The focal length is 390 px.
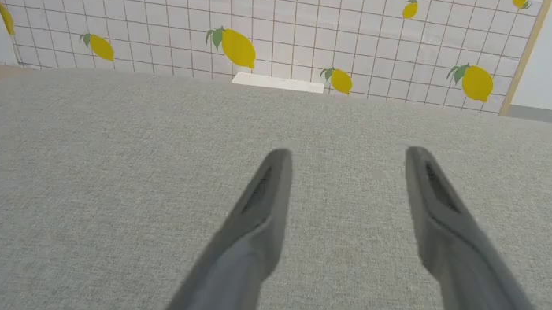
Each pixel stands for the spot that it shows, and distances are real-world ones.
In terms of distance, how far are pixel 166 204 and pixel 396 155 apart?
0.617ft

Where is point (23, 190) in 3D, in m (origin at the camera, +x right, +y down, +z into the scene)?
(-0.171, 0.023, 0.286)

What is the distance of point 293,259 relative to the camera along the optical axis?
235mm

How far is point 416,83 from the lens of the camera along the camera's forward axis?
89.8 centimetres

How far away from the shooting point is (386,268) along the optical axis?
9.02 inches

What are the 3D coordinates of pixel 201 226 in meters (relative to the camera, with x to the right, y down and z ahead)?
(-0.047, 0.045, 0.256)

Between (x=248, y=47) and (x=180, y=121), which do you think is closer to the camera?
(x=180, y=121)

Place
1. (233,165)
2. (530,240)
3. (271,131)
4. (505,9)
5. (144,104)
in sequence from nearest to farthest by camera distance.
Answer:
(530,240), (233,165), (271,131), (144,104), (505,9)

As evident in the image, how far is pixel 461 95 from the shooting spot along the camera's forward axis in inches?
35.21

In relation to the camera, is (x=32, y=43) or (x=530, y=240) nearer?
(x=530, y=240)

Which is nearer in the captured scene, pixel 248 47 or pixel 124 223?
pixel 124 223

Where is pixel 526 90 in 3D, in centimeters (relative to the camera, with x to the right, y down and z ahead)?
(72.9, -18.9, 101.7)

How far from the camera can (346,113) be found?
0.394m

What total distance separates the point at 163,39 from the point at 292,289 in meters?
0.865

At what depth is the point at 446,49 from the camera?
83.8cm

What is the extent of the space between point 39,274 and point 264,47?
2.524ft

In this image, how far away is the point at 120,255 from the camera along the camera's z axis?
0.787 feet

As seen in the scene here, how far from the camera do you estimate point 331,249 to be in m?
0.241

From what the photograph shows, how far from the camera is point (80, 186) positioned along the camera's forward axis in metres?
0.289

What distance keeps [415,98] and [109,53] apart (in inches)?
30.46

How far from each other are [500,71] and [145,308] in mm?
914

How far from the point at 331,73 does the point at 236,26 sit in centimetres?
24.8

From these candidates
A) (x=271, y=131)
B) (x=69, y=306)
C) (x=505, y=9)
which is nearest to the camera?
(x=69, y=306)
